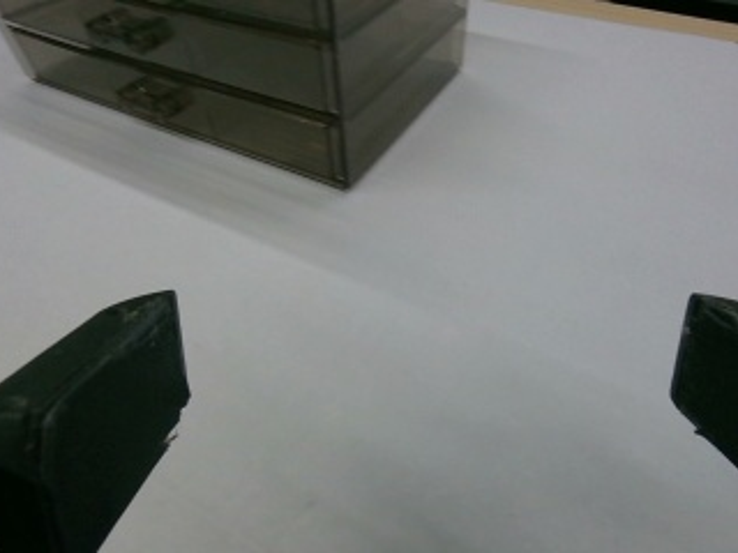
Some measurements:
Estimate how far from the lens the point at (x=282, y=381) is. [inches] 6.7 in.
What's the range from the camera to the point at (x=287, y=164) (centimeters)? 24.0 cm.
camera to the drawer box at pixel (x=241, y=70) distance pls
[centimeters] 21.5 cm.
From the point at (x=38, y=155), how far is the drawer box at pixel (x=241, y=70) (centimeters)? 13.0 cm.
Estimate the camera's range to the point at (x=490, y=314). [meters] 0.183 m.
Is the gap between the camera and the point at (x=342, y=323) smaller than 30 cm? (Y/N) Y.
